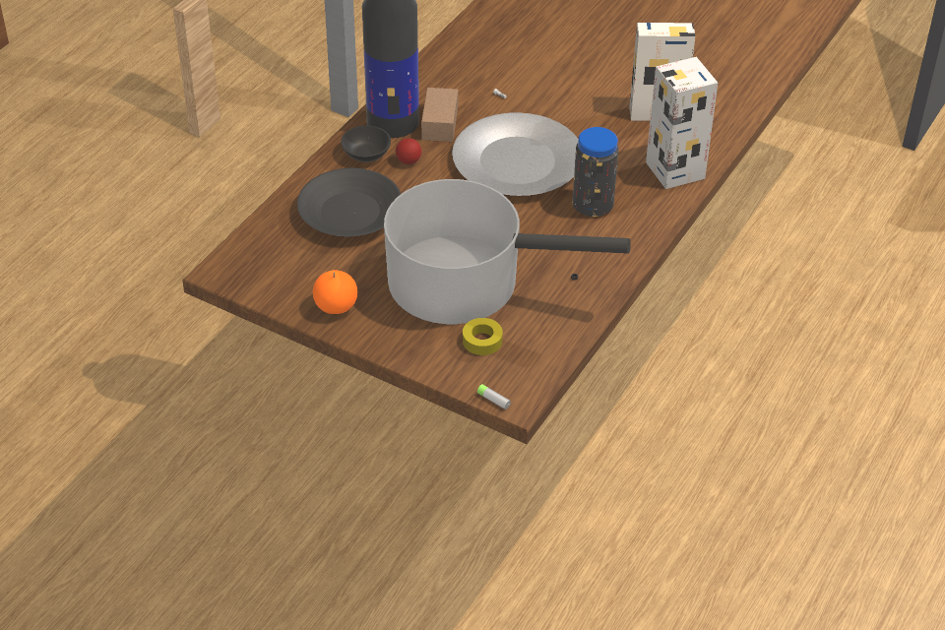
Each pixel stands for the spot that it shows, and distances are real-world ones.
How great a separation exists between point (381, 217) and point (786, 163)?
1625mm

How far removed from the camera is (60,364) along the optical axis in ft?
11.700

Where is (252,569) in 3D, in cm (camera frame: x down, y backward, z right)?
(47.3, -319.5, -40.9)

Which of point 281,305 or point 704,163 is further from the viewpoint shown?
point 704,163

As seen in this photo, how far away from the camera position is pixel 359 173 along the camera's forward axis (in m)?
2.762

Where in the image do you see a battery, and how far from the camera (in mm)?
[493, 397], 2426 mm

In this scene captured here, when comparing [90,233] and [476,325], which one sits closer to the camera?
[476,325]

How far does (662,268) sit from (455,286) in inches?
54.24

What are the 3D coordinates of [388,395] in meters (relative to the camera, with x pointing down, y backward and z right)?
(0.164, -3.513, -0.172)

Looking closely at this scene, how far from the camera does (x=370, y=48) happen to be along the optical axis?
9.019ft

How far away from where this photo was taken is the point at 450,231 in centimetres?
267.4

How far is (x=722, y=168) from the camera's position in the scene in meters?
2.811

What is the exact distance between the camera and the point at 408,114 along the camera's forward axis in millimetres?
2837

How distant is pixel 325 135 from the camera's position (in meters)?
4.117

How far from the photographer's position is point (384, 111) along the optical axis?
111.15 inches

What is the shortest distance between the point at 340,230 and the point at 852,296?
147.6 cm

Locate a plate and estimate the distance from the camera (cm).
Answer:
[346,202], 273.6 cm

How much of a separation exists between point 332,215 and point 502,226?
0.285m
